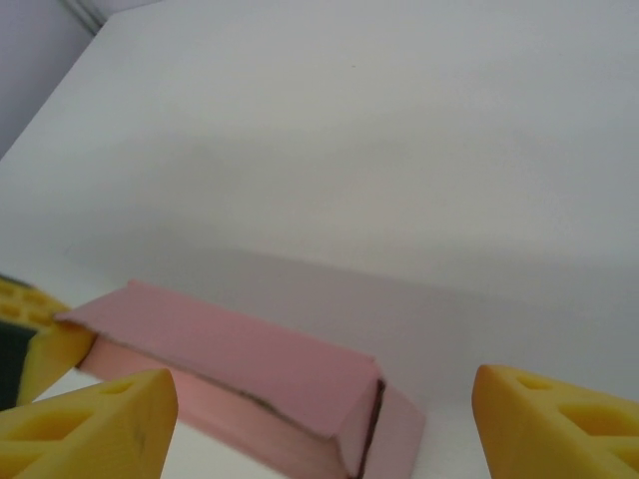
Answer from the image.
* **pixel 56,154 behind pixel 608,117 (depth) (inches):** 10.3
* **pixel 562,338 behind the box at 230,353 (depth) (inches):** 2.3
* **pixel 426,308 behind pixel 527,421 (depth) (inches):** 6.8
